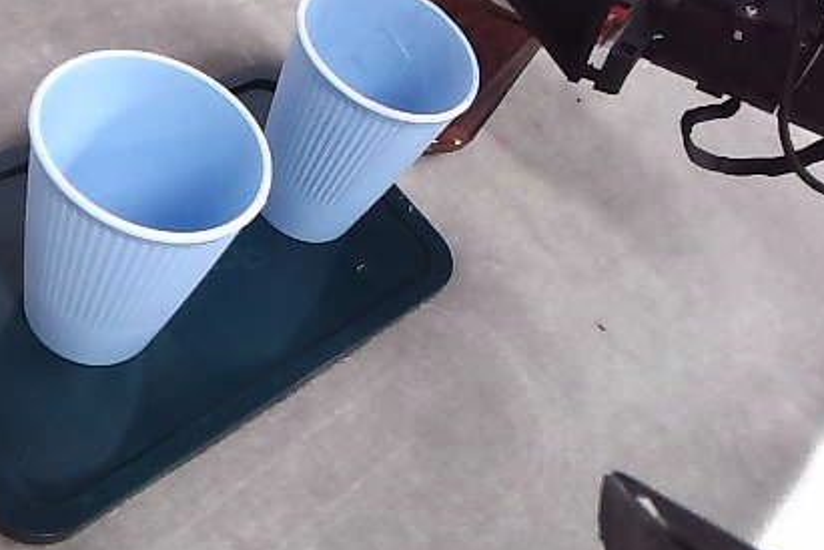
Query: If you had to point to where the tray @ 63,436 isn't, would you point left or right of centre?
A. right
B. left
Result: A
Query: After flipping this image so top swaps with bottom, is the tray @ 63,436 on the right or left?
A. right
B. left
Result: B
